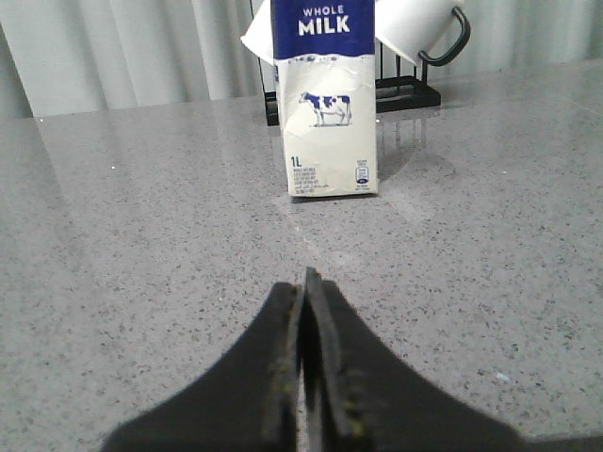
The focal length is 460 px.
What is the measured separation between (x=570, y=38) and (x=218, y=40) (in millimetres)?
557

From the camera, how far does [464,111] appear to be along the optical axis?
56.3 cm

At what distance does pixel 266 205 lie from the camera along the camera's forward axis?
1.266 ft

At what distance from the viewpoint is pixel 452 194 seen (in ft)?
1.209

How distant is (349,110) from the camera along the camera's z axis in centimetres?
34.4

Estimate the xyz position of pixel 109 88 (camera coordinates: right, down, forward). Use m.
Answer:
(-0.308, -0.188, 0.745)

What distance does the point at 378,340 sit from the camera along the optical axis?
87mm

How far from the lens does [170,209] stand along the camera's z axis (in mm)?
398

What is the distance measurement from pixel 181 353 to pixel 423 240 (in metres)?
0.170

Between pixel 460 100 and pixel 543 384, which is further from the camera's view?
pixel 460 100

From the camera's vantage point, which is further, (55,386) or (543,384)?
(55,386)

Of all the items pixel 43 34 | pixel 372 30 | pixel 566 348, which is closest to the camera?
pixel 566 348

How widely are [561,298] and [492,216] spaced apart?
0.095m

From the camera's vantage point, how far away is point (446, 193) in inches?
14.62

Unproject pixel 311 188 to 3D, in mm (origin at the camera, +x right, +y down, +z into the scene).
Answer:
(7, -13, 373)

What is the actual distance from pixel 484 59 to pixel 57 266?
2.247 ft

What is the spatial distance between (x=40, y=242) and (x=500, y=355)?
1.110 ft

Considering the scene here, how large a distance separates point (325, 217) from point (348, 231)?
0.094ft

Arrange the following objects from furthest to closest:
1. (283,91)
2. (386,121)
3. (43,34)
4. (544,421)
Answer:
(43,34) > (386,121) > (283,91) > (544,421)

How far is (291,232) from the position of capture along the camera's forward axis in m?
0.342

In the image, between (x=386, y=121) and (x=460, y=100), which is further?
(x=460, y=100)

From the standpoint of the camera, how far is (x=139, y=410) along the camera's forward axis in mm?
211

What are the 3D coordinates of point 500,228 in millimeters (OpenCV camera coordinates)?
(135, 16, 317)
